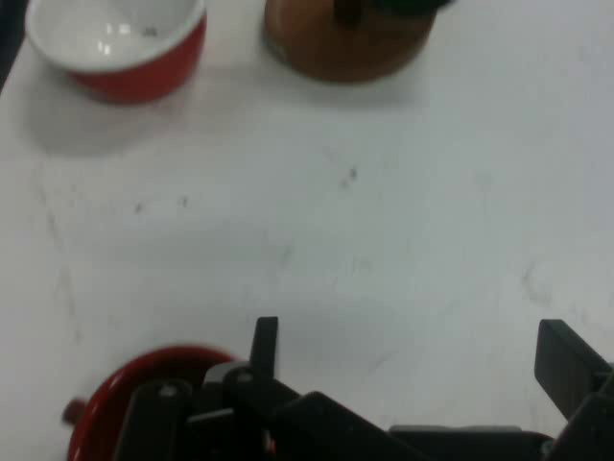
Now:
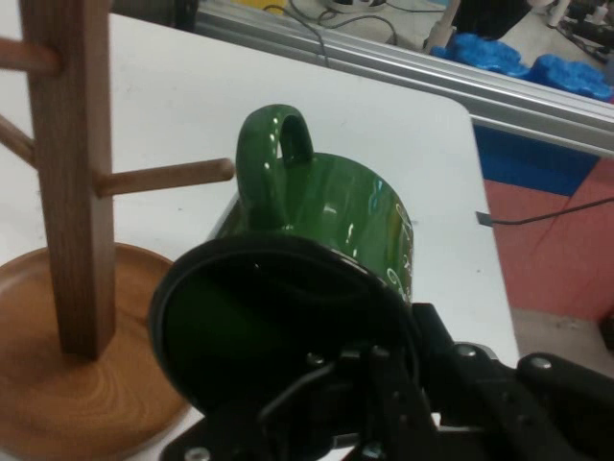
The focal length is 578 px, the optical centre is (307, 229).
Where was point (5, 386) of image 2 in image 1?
[310, 48]
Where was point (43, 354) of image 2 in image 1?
[325, 28]
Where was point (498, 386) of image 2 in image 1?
on the gripper
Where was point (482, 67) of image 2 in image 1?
out of view
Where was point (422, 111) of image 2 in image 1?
out of view
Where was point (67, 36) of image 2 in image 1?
out of view
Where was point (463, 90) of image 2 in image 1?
out of view
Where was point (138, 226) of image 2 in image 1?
out of view
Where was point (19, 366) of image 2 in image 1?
[313, 37]
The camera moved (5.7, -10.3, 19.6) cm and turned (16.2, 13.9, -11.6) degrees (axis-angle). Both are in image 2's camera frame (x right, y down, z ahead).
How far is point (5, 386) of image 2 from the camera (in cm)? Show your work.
Match in image 1: (310, 48)
Lens distortion: small
Without the rotation = (310, 48) rotated by (-16.2, -13.9, 11.6) degrees = (190, 205)
Disparity in x = 190 - 5 = 185 px
Pixels from centre = 190 - 307 = -117 px
Depth = (focal length · move right - pixels from centre · move ahead) / disparity = (578 · 5.7 - (-117) · 19.6) / 185 = (3294.6 - (-2293.2)) / 185 = 5587.8 / 185 = 30.2 cm
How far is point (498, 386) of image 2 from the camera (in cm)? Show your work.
Match in image 1: it moves with the camera, so can't triangulate
Estimated depth ≈ 11.7 cm
